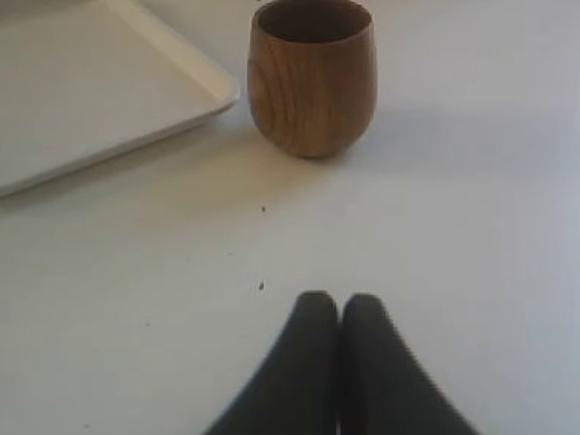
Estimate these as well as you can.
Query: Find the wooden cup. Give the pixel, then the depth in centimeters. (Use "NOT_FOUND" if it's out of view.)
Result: (x=312, y=77), 41.9 cm
